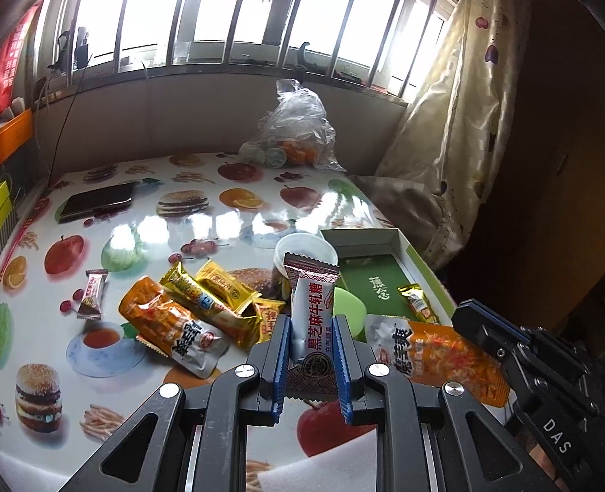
| the orange-and-white snack pouch at (432,352)-the tabletop at (213,226) closer to camera | the orange-and-white snack pouch |
| larger camera distance the spot at (381,352) or the white nougat bar at (312,312) | the spot at (381,352) |
| estimated depth of the spot at (145,274) | 0.27 m |
| camera range to the spot at (317,295) | 0.12 m |
